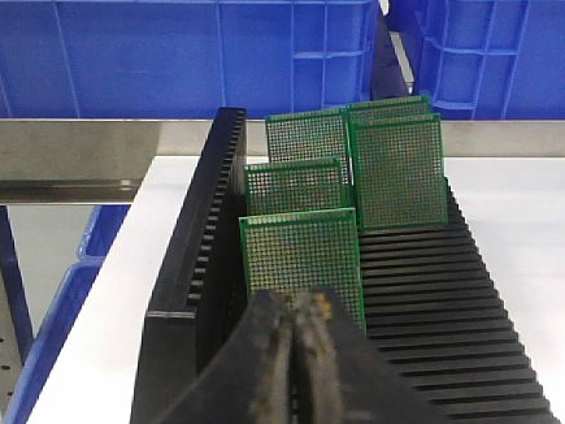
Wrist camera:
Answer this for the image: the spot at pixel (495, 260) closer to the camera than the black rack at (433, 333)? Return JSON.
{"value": false}

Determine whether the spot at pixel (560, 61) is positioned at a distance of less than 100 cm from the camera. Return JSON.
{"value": true}

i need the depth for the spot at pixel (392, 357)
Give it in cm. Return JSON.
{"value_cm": 32.3}

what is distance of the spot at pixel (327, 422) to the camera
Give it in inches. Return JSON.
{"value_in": 3.2}

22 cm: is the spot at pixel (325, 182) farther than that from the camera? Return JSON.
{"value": true}

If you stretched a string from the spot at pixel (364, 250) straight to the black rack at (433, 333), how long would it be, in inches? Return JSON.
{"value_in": 3.6}

